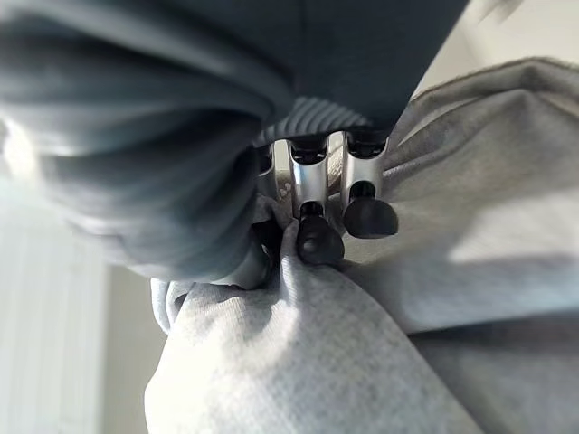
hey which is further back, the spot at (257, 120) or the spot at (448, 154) The spot at (448, 154)
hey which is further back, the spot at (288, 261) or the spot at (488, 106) The spot at (488, 106)
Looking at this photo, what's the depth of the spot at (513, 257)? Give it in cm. ~8.0 cm
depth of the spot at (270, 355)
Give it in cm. ~7.8 cm
